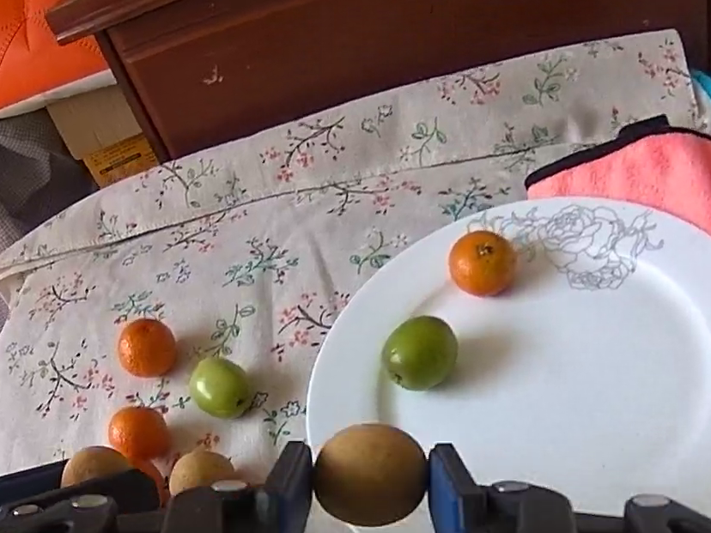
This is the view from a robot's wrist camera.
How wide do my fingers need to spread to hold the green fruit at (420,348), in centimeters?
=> roughly 3cm
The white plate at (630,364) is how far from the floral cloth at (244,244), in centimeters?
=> The distance is about 25cm.
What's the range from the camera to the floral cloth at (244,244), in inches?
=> The floral cloth at (244,244) sits about 16in away.
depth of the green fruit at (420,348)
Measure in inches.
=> Approximately 10in.
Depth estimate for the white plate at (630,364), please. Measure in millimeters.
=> That's 250mm.
